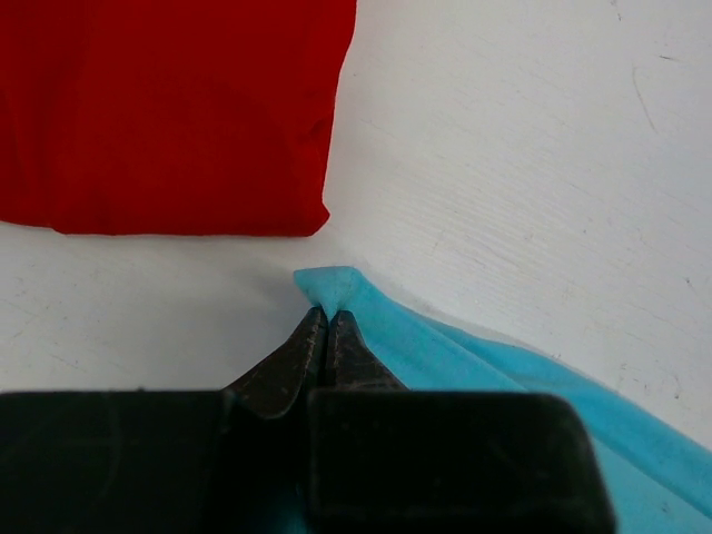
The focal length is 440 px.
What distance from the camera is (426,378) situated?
0.168 meters

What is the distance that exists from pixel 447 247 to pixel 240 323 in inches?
4.14

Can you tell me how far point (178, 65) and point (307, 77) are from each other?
5.1 cm

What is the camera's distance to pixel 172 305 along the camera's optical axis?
0.195m

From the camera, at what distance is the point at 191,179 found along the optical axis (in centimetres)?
17.1

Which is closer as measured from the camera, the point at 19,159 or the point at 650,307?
the point at 19,159

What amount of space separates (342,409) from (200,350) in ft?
0.570

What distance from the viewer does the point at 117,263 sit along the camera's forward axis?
19.5 cm

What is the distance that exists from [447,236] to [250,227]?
9.6 cm

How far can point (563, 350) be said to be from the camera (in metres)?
0.215

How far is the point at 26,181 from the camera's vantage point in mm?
172

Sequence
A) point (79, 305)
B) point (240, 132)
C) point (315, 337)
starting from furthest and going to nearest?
1. point (79, 305)
2. point (240, 132)
3. point (315, 337)

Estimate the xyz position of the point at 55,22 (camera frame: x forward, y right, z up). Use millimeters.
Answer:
(174, -118, 100)

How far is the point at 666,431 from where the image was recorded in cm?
18.4

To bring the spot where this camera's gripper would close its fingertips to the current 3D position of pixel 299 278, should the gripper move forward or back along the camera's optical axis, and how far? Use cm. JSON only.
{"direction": "forward", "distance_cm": 4.9}

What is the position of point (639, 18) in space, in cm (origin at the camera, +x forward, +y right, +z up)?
(25.0, 16.9, 14.6)

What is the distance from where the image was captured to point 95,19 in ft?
0.569

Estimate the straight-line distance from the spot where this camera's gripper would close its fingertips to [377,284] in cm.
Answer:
6.3

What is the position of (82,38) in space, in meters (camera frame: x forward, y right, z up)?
(0.173, -0.106, 0.094)

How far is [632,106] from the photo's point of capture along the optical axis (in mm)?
241

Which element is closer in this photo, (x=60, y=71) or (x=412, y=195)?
(x=60, y=71)

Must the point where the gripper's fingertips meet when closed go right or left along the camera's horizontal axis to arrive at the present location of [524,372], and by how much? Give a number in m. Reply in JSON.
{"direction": "right", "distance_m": 0.081}

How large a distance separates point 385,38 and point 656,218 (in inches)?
6.86

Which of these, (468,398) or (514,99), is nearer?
(468,398)

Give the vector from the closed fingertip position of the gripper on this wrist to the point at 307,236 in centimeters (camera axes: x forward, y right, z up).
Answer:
(4.9, -1.3, 3.2)

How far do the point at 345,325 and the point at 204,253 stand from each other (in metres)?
0.102

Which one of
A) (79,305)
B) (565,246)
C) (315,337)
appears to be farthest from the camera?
(565,246)
